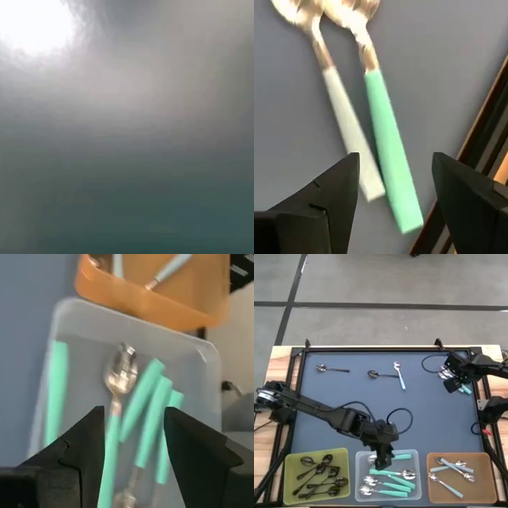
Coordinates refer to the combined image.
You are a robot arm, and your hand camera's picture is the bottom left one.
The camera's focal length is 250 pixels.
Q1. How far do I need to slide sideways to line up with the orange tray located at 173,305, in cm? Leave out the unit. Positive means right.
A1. 5.5

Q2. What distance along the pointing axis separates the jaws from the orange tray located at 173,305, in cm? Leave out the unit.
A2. 18.3

